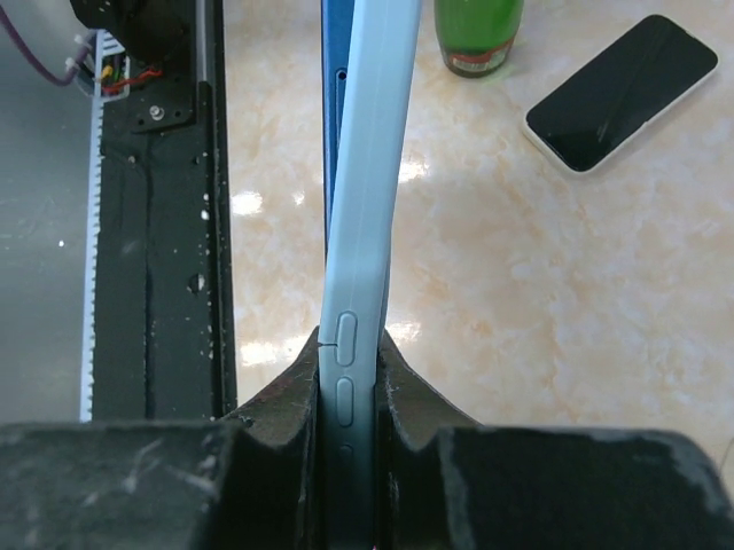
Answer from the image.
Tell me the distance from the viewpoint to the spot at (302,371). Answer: It's about 4 in away.
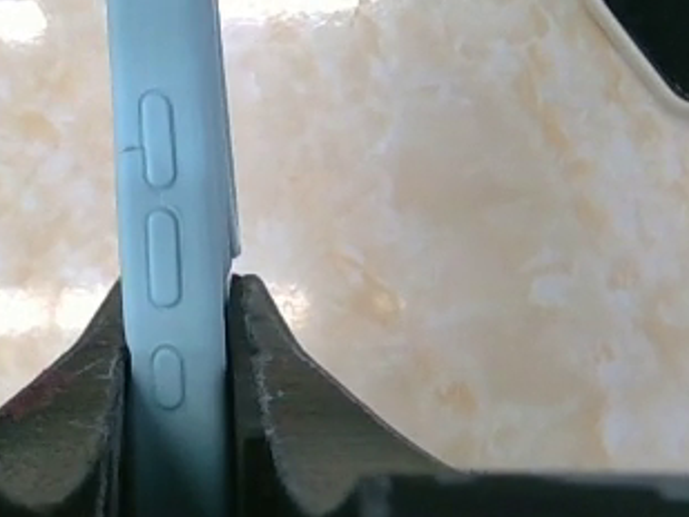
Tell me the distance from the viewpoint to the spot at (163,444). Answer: It's about 4 in away.
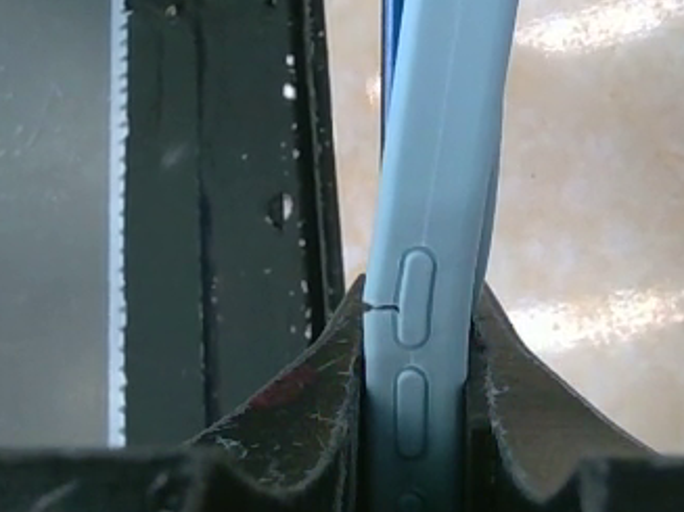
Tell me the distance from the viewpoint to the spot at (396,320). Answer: It's about 4 in away.
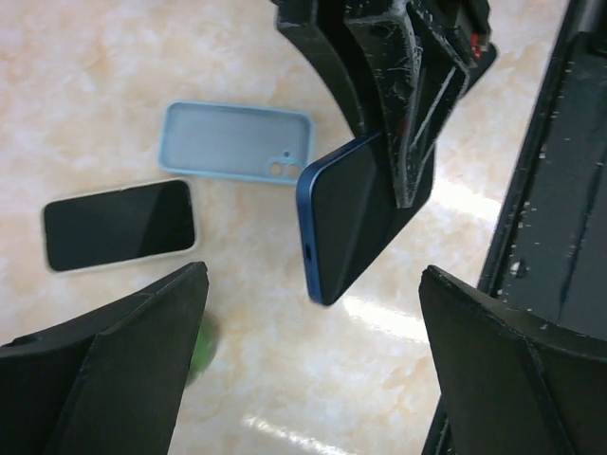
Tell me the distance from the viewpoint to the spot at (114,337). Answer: It's about 3 in away.
